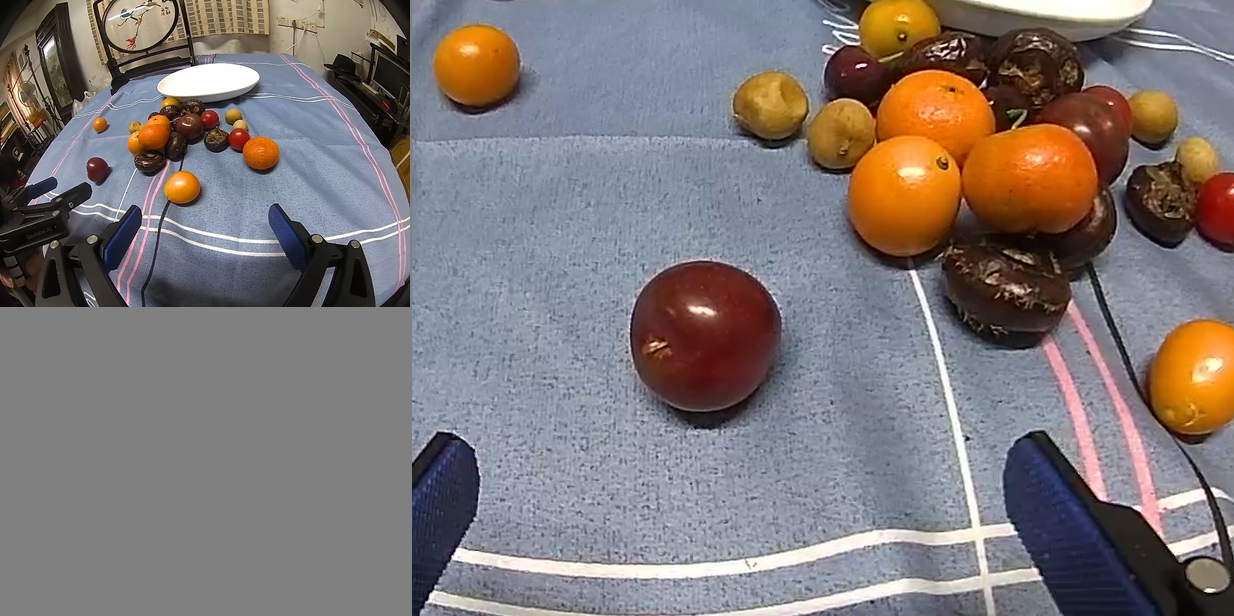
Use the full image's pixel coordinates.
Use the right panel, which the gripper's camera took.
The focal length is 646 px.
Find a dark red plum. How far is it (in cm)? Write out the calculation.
Position in the image: (704, 336)
Endpoints: (705, 259), (705, 416)
Size in the image = 416 - 259 = 157 px
Real size: about 4.0 cm
Distance = focal length * real size / size in the image = 646 * 4.0 / 157 = 16.5 cm
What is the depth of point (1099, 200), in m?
0.196
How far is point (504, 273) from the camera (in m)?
0.204
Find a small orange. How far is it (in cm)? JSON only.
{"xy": [477, 66], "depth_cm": 24.7}
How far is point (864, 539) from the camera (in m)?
0.144
